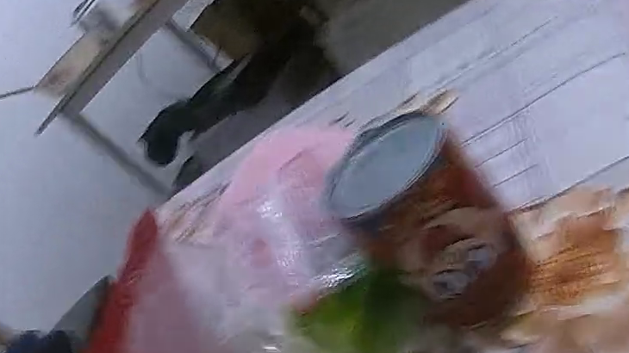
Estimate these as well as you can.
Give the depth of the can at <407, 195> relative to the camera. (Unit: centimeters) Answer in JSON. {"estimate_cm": 20.4}
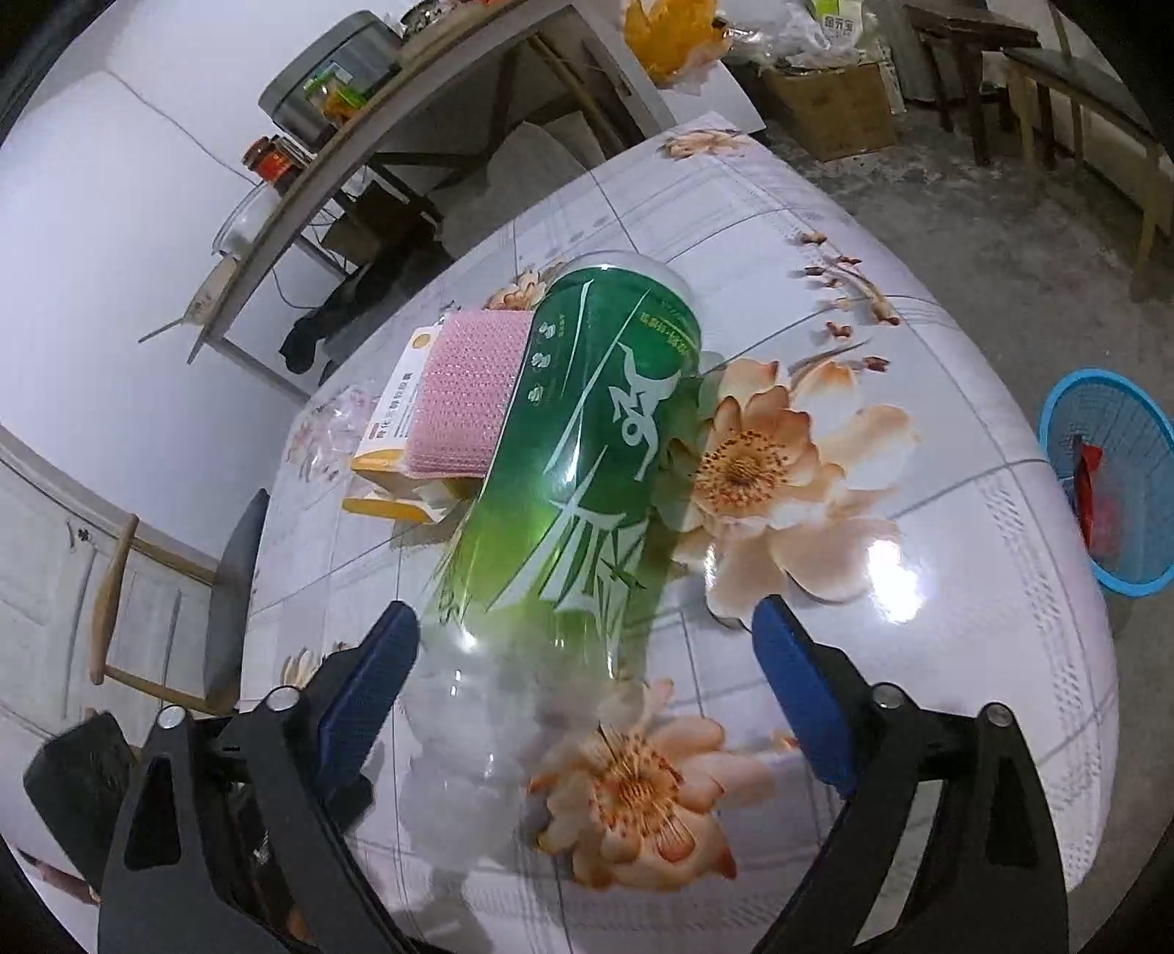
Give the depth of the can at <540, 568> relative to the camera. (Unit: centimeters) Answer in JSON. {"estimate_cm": 12.4}
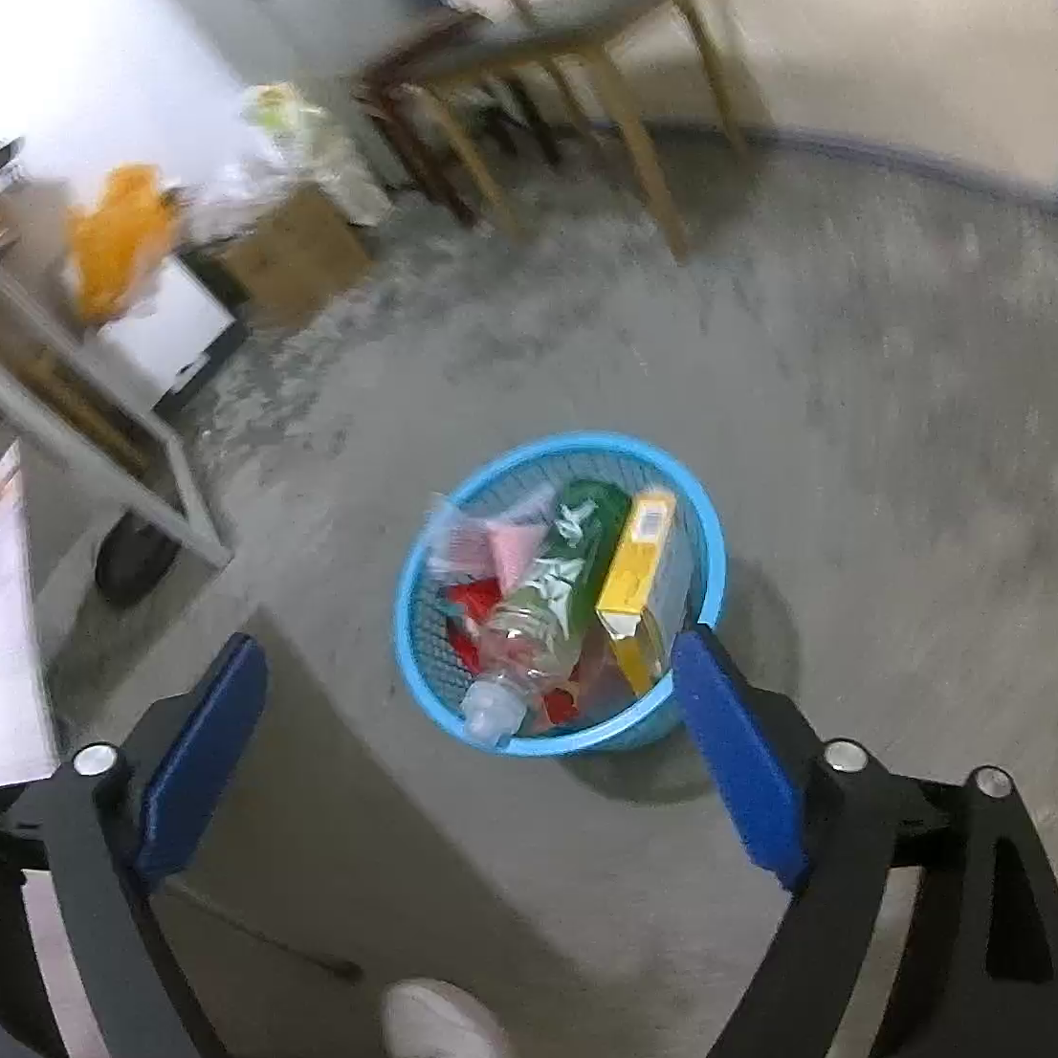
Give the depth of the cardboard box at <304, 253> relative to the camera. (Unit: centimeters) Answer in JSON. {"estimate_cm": 128.5}
